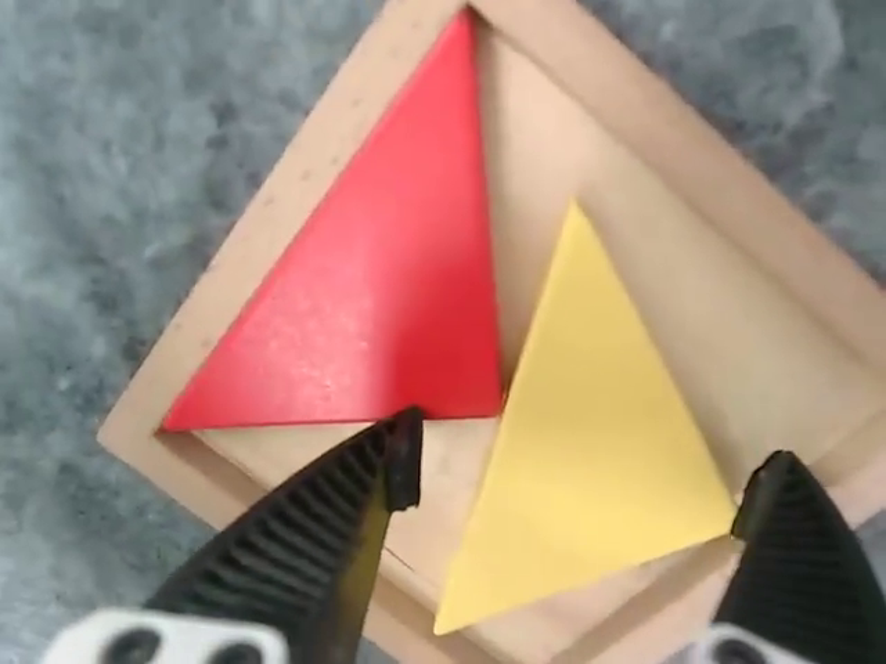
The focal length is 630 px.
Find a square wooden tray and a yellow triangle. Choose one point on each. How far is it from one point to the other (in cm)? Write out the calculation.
Square wooden tray: pixel (767, 324), depth ≈ 11.7 cm
Yellow triangle: pixel (601, 484), depth ≈ 13.0 cm
Offset in the image plane ≈ 4.3 cm
Depth offset = 13.0 - 11.7 = 1.3 cm
Total distance = √(offset in the image plane² + depth offset²) = √(4.3² + 1.3²) = 4.5 cm
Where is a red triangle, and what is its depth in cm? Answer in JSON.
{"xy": [370, 321], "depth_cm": 12.2}
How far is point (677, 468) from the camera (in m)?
0.126
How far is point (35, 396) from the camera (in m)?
0.144
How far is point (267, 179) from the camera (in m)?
0.117
